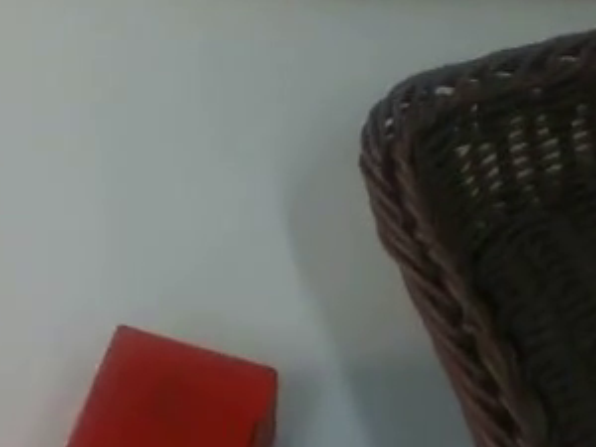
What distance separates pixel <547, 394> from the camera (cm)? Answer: 38.6 cm
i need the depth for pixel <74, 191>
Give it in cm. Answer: 43.4 cm
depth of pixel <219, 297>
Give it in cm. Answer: 41.4 cm
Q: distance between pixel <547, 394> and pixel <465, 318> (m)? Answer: 0.061 m
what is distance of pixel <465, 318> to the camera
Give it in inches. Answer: 13.5 in
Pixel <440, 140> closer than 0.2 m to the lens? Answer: No
